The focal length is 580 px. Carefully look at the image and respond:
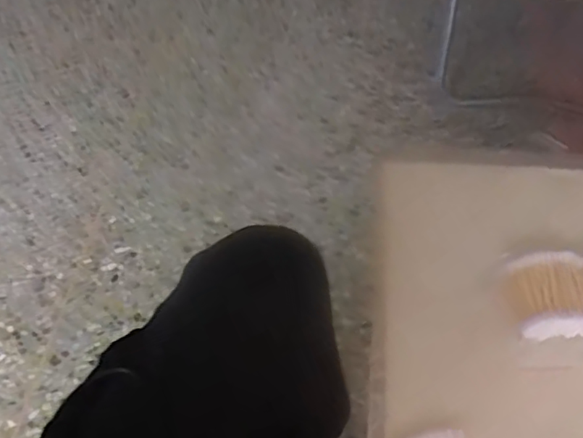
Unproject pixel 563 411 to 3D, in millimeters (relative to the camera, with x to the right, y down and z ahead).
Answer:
(210, 148, 434)

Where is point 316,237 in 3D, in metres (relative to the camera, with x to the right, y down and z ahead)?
(0.047, 0.035, 1.083)

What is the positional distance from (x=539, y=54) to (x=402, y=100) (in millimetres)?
323

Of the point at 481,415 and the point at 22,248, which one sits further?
the point at 22,248

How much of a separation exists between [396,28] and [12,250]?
996 mm

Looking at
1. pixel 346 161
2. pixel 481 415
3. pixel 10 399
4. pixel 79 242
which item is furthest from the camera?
pixel 346 161

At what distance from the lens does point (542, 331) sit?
0.46 metres

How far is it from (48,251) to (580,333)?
91.2cm

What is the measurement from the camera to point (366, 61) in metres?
1.38

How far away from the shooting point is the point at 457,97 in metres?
1.26

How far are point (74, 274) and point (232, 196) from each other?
1.051 feet

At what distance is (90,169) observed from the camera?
1.20 metres

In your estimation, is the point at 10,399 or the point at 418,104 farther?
the point at 418,104

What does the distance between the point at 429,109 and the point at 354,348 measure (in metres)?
0.58

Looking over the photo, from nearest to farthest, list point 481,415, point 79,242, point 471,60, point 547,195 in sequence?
1. point 481,415
2. point 547,195
3. point 79,242
4. point 471,60

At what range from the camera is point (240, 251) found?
485mm

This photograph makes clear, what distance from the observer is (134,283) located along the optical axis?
1.03 meters

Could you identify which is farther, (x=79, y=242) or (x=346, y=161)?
(x=346, y=161)

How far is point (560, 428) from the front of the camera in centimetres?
42.7

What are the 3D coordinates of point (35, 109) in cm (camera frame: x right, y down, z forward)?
(-57.5, -24.8, 133.1)

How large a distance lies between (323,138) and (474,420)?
0.84 metres

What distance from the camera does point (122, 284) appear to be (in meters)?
1.02

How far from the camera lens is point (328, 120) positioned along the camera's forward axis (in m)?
1.25
